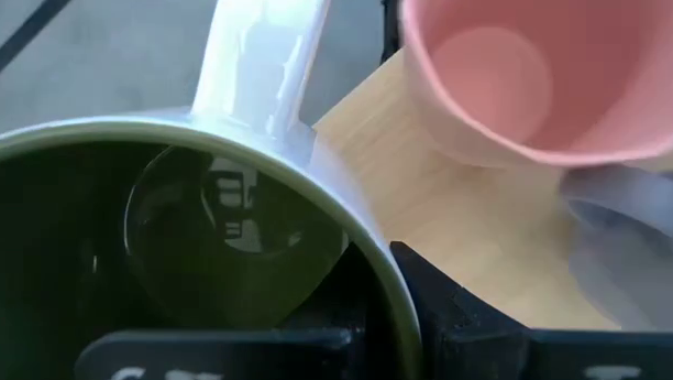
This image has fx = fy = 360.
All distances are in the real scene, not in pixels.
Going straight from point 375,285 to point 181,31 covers 1223 millimetres.
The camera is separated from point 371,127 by 191 millimetres.
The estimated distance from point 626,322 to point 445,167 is 116 millimetres.
